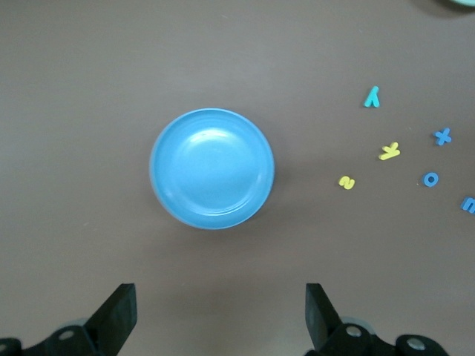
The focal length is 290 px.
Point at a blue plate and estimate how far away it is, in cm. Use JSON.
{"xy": [211, 159], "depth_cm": 47.7}
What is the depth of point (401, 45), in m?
0.455
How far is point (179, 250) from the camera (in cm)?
51.3
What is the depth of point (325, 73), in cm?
46.1
